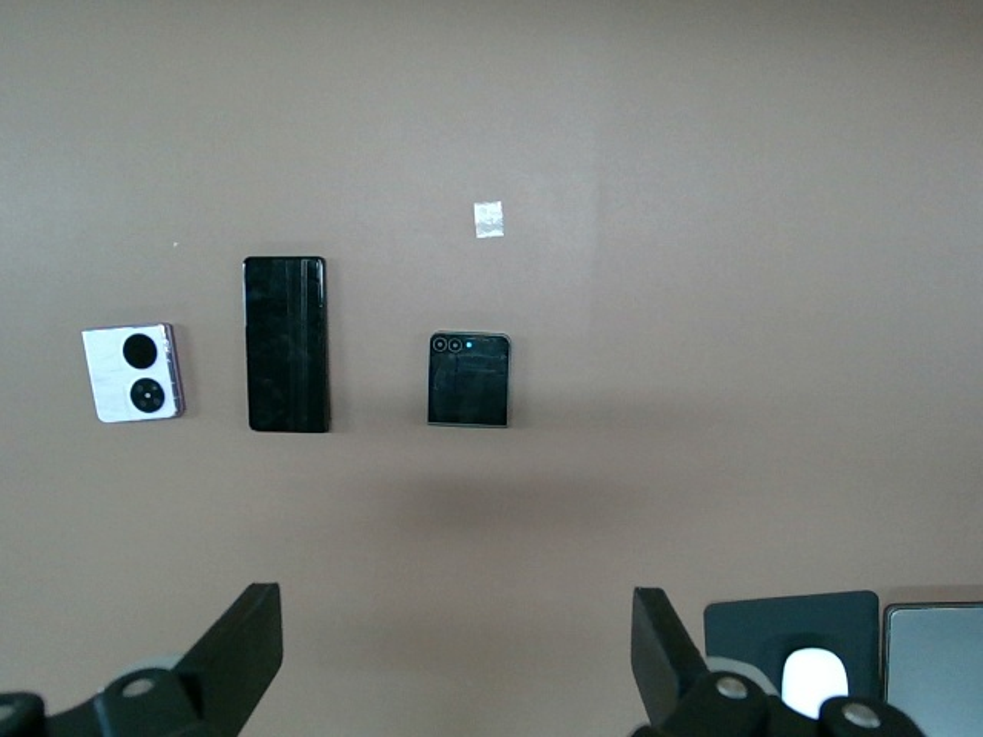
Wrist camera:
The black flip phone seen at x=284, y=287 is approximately 7 cm in width.
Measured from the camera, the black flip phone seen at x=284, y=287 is 52 cm away.
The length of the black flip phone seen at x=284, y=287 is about 15 cm.
